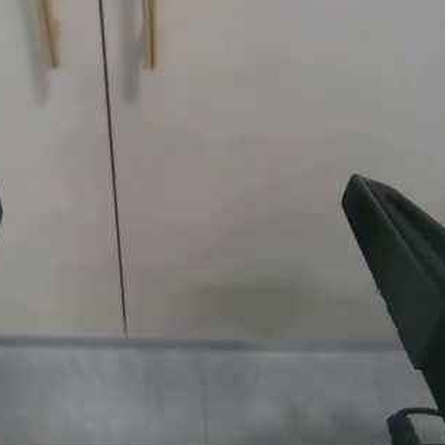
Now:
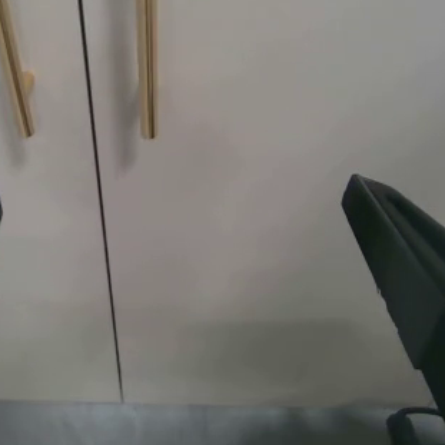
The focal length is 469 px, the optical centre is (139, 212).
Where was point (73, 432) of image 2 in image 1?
[81, 371]
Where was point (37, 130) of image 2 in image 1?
[61, 65]
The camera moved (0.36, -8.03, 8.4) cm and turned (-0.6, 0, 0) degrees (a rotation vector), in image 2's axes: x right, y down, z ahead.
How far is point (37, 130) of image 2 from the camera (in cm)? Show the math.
In image 1: (61, 65)
Lens distortion: small
With the camera's turn undone = (61, 65) rotated by (0.6, 0, 0) degrees = (61, 60)
Shift in y = 60 - 130 = -70 px
Pixels from centre = 60 - 212 = -152 px
Depth = (focal length * move down - pixels from centre * move ahead) / shift = (469 * (-8.03) - (-152) * 8.4) / (-70) = (-3766.07 - (-1276.8)) / (-70) = -2489.27 / (-70) = 35.6 cm
